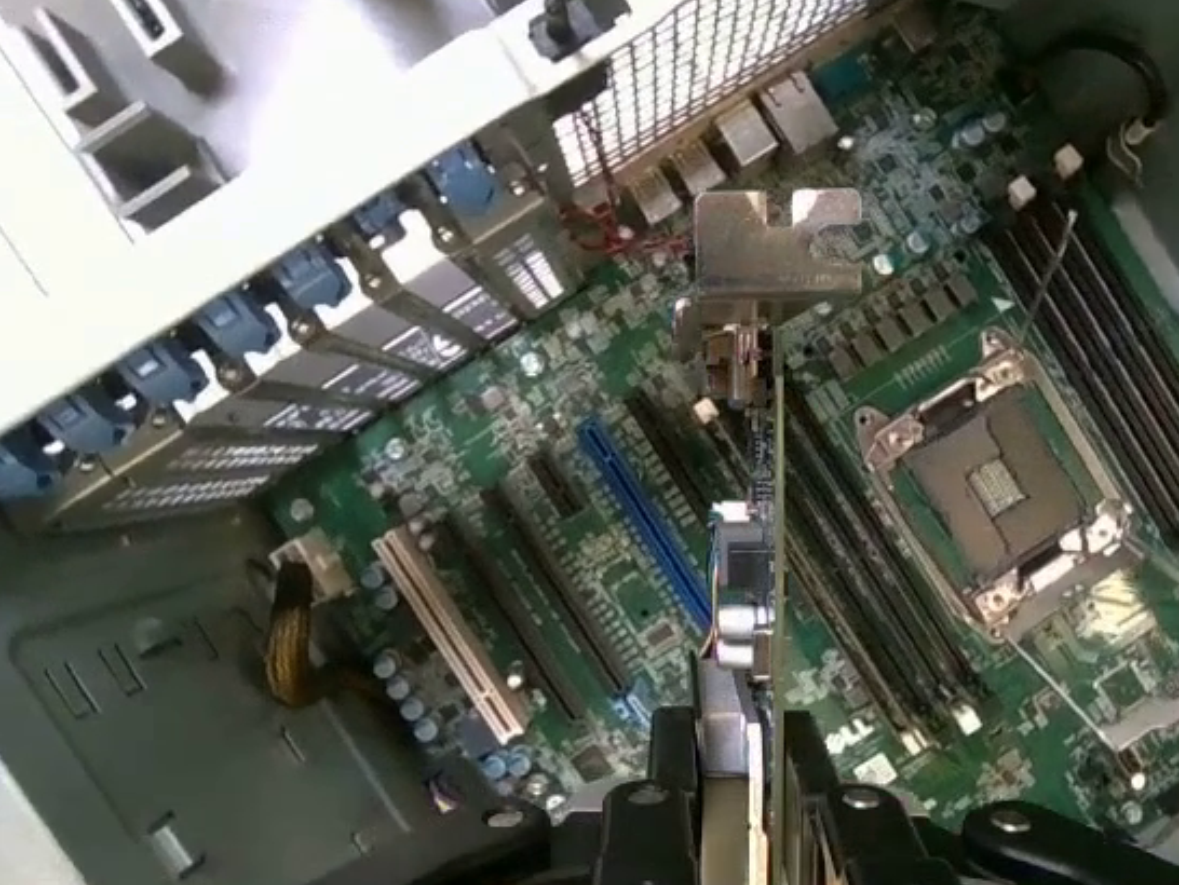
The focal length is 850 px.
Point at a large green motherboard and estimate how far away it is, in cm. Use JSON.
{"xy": [530, 538], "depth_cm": 30.3}
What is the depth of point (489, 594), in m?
0.304
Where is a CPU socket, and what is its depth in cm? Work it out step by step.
Location: (1013, 512)
Opposite edges: (939, 394), (1062, 595)
Size in pixels = sqrt((1062 - 939)^2 + (595 - 394)^2) = 236 px
Actual size: about 8.5 cm
Distance = focal length * actual size / size in pixels = 850 * 8.5 / 236 = 30.6 cm
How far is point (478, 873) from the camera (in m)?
0.092
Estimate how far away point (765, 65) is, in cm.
26.7
